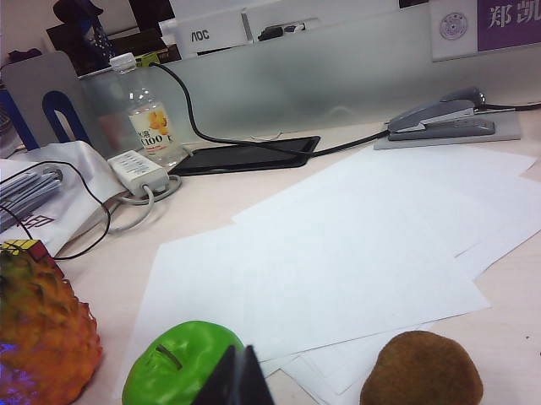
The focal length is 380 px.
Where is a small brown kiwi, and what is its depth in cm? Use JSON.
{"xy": [422, 371], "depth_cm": 20.3}
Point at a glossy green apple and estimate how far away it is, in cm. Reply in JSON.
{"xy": [173, 367], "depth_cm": 23.2}
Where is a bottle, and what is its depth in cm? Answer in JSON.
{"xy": [150, 122], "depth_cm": 68.5}
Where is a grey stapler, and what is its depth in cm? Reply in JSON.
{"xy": [444, 118], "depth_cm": 52.4}
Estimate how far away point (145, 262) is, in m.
0.459
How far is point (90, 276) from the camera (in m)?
0.465
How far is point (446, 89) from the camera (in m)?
0.593
